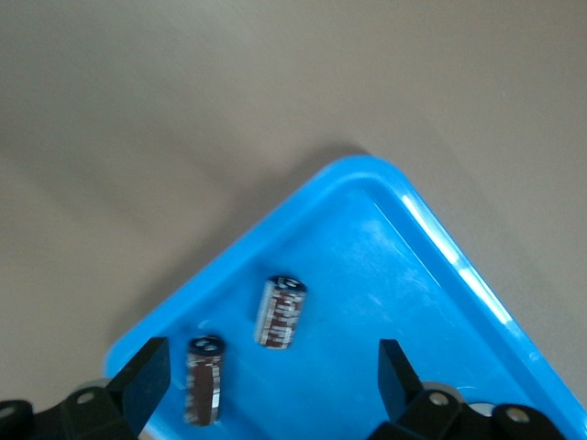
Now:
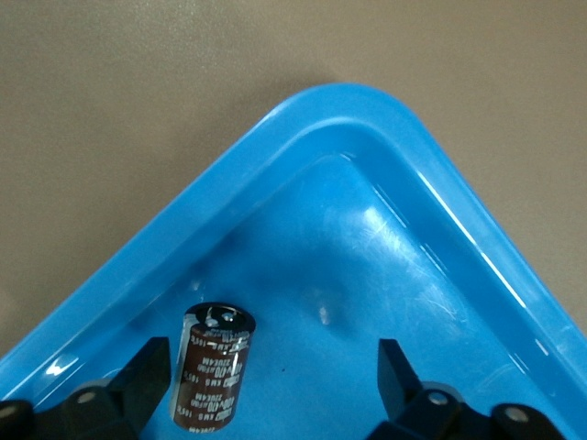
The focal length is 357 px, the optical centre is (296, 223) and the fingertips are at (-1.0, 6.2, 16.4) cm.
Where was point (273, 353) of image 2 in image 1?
[314, 309]
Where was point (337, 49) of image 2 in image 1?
[361, 124]
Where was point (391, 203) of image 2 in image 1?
[390, 220]
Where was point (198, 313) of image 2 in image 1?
[274, 280]
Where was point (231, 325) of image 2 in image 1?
[293, 288]
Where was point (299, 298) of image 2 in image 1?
[332, 275]
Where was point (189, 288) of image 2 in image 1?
[266, 267]
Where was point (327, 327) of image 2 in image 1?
[349, 294]
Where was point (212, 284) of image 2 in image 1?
[280, 265]
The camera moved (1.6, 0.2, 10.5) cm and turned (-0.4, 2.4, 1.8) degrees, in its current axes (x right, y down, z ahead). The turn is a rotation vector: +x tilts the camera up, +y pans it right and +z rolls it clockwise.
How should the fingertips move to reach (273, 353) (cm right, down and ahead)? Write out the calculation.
Match in image 1: (314, 309)
Lens distortion: small
Without the rotation = (314, 309) rotated by (0.4, -2.4, -1.8) degrees = (302, 306)
Disparity in y = 306 − 353 = -47 px
Pixels from centre = 306 − 223 = 83 px
Depth = (focal length × move down − pixels from centre × move ahead) / disparity = (357 × 0.2 − 83 × 10.5) / (-47) = (71.4 − 871.5) / (-47) = -800.1 / (-47) = 17.0 cm
Right of the camera = (x − centre x) × depth / focal length = (273 − 296) × 17.0 / 357 = -1.1 cm
Down from the camera = (y − centre y) × depth / focal length = (353 − 223) × 17.0 / 357 = 6.2 cm
From the fingertips = (right, down, depth) − fingertips = (-1.1, 6.2, 17.0) − (-1.0, 6.2, 16.4) = (-0.1, 0.0, 0.6) cm
Between the fingers? maybe
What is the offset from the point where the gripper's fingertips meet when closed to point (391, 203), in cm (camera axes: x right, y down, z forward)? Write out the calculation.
Match in image 1: (390, 220)
Lens distortion: small
Without the rotation = (390, 220) rotated by (0.4, -2.4, -1.8) degrees = (374, 215)
Disparity in x = 374 − 391 = -17 px
Pixels from centre = 374 − 296 = 78 px
Depth = (focal length × move right − pixels from centre × move ahead) / disparity = (357 × 1.6 − 78 × 10.5) / (-17) = (571.2 − 819) / (-17) = -247.8 / (-17) = 14.6 cm
Right of the camera = (x − centre x) × depth / focal length = (391 − 296) × 14.6 / 357 = 3.9 cm
Down from the camera = (y − centre y) × depth / focal length = (203 − 223) × 14.6 / 357 = -0.8 cm
From the fingertips = (right, down, depth) − fingertips = (3.9, -0.8, 14.6) − (-1.0, 6.2, 16.4) = (4.9, -7.0, -1.8) cm
Between the fingers? no
